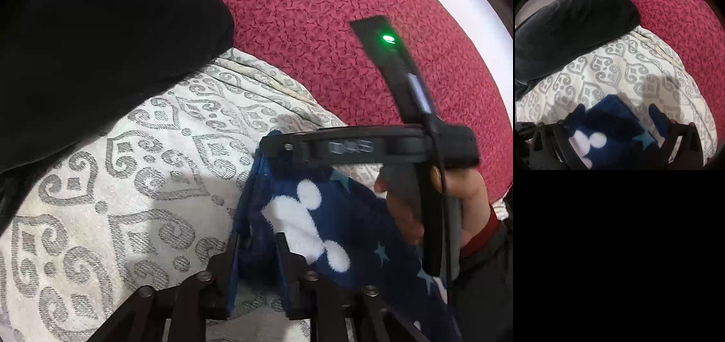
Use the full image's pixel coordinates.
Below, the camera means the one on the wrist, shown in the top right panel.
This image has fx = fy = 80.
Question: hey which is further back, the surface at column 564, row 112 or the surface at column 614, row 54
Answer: The surface at column 614, row 54.

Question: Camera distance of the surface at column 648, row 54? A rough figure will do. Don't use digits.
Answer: One hundred sixty-seven millimetres.

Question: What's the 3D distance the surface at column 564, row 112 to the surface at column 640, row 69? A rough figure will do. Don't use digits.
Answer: One hundred seventy-six millimetres.

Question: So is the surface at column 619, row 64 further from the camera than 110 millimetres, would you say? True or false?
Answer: True.

